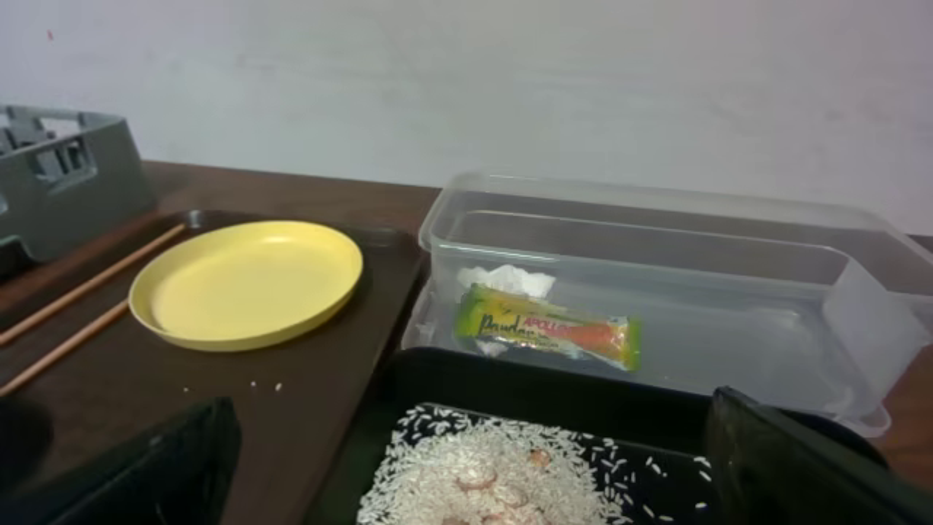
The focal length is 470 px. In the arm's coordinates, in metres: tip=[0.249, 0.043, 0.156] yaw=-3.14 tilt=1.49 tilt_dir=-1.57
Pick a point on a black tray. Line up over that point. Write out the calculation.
Black tray: at (652, 417)
Going straight down, the gripper lands: below the picture
Offset right in the picture ≈ 0.110 m
Offset up in the picture ≈ 0.132 m
Picture right, in the arm's axes = (cos(yaw), sin(yaw)) = (cos(-3.14), sin(-3.14)) = (-1.000, -0.002)
Picture up, in the arm's axes = (-sin(yaw), cos(yaw)) = (0.002, -1.000)
Move = offset right × picture right + offset up × picture up = 0.110 × (-1.000, -0.002) + 0.132 × (0.002, -1.000) = (-0.110, -0.132) m
Goal = tip + move = (0.249, 0.043) + (-0.110, -0.132) = (0.139, -0.089) m
Distance to move = √((-0.110)² + (-0.132)²) = 0.172 m
Already lined up (within 0.02 m)? 0.172 ≥ 0.02, so no
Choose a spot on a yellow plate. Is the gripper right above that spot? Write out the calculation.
Yellow plate: at (251, 283)
Going straight down, the gripper lands: below the picture
Offset right in the picture ≈ -0.190 m
Offset up in the picture ≈ 0.287 m
Picture right, in the arm's axes = (cos(yaw), sin(yaw)) = (cos(-3.14), sin(-3.14)) = (-1.000, -0.002)
Picture up, in the arm's axes = (-sin(yaw), cos(yaw)) = (0.002, -1.000)
Move = offset right × picture right + offset up × picture up = -0.190 × (-1.000, -0.002) + 0.287 × (0.002, -1.000) = (0.191, -0.287) m
Goal = tip + move = (0.249, 0.043) + (0.191, -0.287) = (0.440, -0.244) m
Distance to move = √(0.191² + (-0.287)²) = 0.345 m
Lined up (within 0.02 m)? 0.345 ≥ 0.02, so no
